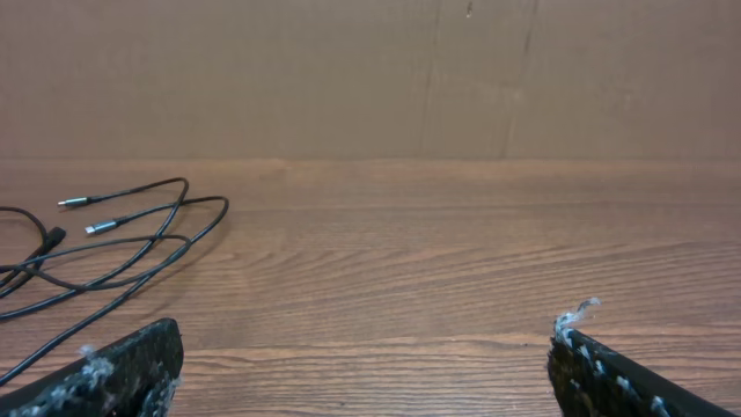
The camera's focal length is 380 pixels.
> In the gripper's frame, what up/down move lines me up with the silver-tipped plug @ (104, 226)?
Move the gripper 12.9 cm down.
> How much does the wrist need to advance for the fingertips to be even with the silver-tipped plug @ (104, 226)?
Still 29.6 cm.
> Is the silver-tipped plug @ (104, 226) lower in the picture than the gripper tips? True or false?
False.
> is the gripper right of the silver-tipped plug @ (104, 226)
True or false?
True.
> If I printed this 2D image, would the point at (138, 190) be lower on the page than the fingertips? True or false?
False.
